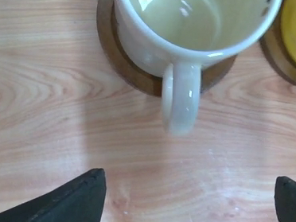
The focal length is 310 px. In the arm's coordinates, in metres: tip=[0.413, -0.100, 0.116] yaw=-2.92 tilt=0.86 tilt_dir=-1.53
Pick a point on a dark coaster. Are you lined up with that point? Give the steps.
Dark coaster: at (112, 40)
Where the gripper would land if lowered vertically: (165, 159)
Offset right in the picture: about -0.042 m
Offset up in the picture: about 0.087 m
Picture right, in the arm's axes = (cos(yaw), sin(yaw)) = (cos(-2.92), sin(-2.92)) = (-0.976, -0.220)
Picture up, in the arm's axes = (-sin(yaw), cos(yaw)) = (0.220, -0.976)
Move = offset right * picture right + offset up * picture up = -0.042 * (-0.976, -0.220) + 0.087 * (0.220, -0.976) = (0.060, -0.076) m
Goal = tip + move = (0.413, -0.100) + (0.060, -0.076) = (0.473, -0.176) m
Distance to move = sqrt(0.060^2 + (-0.076)^2) = 0.097 m
Lined up (within 0.02 m)? 0.097 >= 0.02, so no
